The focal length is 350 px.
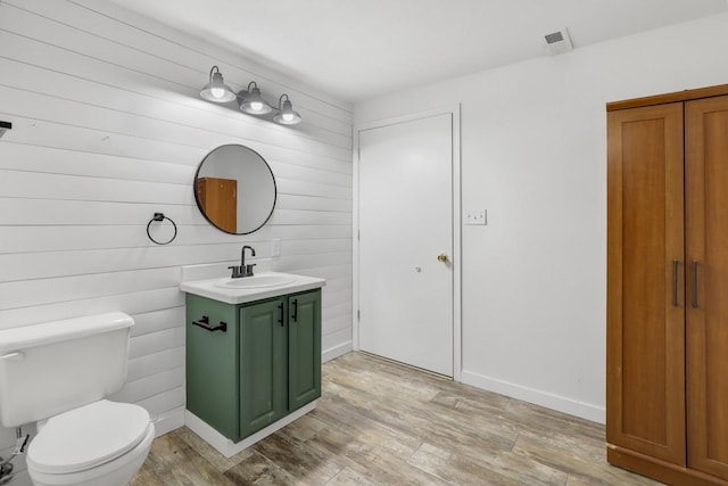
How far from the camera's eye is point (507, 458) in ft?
6.26

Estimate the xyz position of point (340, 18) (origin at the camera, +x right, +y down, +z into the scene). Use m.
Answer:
(-0.14, -1.32, 2.05)

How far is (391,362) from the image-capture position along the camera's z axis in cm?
322

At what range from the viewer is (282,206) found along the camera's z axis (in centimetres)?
281

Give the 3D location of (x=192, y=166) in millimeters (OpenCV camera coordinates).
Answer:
(-1101, -490, 2236)

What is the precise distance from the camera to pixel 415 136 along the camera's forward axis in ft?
9.97

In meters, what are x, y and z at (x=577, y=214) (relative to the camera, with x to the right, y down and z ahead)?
(1.42, -0.19, 2.32)

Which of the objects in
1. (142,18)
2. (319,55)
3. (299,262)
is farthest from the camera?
(299,262)

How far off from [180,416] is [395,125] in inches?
109

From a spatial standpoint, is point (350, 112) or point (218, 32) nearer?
point (218, 32)

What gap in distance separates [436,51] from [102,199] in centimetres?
227

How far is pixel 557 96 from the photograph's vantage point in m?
2.38

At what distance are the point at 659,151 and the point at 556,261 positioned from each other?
92 centimetres

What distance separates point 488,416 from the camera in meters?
2.33

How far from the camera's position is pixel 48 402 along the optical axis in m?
1.53

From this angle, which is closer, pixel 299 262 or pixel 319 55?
pixel 319 55

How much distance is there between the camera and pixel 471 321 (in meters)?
2.80

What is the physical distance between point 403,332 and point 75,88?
2806mm

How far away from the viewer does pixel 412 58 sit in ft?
8.33

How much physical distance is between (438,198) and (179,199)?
193 centimetres

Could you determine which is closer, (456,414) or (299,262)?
(456,414)

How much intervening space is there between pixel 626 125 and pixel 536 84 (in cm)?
89

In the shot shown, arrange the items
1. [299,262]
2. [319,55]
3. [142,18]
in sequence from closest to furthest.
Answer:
[142,18]
[319,55]
[299,262]
